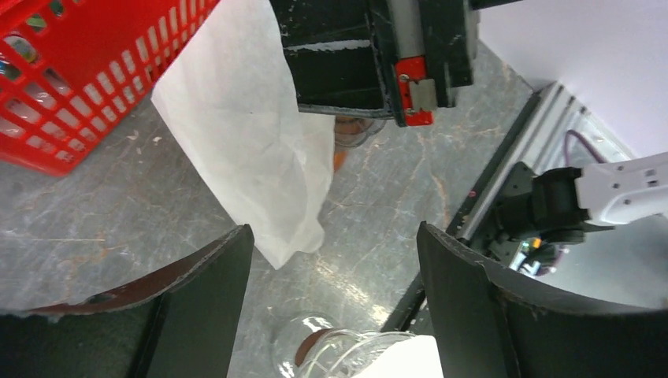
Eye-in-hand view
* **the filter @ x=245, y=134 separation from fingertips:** 58mm
